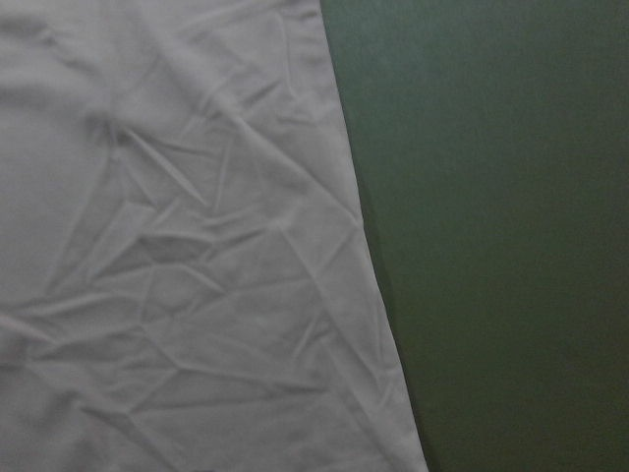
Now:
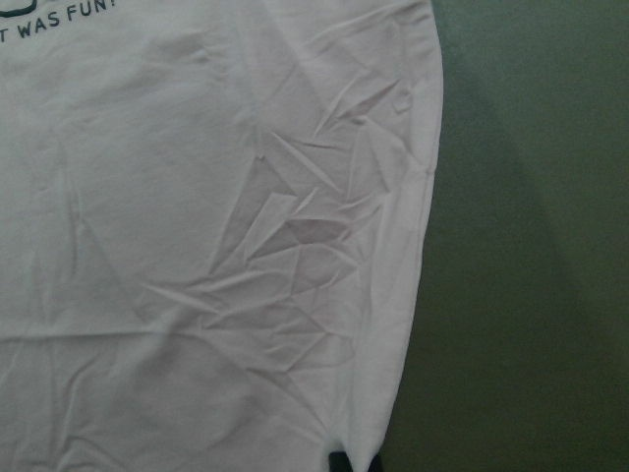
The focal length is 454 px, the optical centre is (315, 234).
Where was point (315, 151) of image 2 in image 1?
[179, 155]
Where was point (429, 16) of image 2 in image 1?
[317, 14]
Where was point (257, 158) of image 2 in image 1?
[110, 160]
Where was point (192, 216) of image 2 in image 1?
[29, 226]
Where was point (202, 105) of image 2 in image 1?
[49, 95]
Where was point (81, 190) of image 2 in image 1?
out of view
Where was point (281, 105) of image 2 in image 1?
[142, 100]
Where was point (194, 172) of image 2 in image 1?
[34, 173]
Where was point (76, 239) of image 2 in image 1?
out of view
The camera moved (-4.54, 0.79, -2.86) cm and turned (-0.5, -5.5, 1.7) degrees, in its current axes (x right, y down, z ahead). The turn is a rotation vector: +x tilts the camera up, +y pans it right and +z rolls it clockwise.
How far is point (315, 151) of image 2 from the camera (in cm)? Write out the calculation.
In image 1: (179, 155)
Lens distortion: small
Corrected for the turn = (179, 155) rotated by (0.5, 5.5, -1.7) degrees = (223, 156)
Parallax in x = 223 - 315 = -92 px
Pixels from centre = 223 - 315 = -92 px
Depth = (focal length * move right - pixels from centre * move ahead) / parallax = (454 * (-4.54) - (-92) * (-2.86)) / (-92) = (-2061.16 - 263.12) / (-92) = -2324.28 / (-92) = 25.3 cm
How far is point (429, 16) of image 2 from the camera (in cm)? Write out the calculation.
In image 1: (317, 14)
Lens distortion: small
Corrected for the turn = (317, 14) rotated by (0.5, 5.5, -1.7) degrees = (354, 7)
Parallax in x = 354 - 429 = -75 px
Pixels from centre = 354 - 315 = 39 px
Depth = (focal length * move right - pixels from centre * move ahead) / parallax = (454 * (-4.54) - 39 * (-2.86)) / (-75) = (-2061.16 - (-111.54)) / (-75) = -1949.62 / (-75) = 26.0 cm
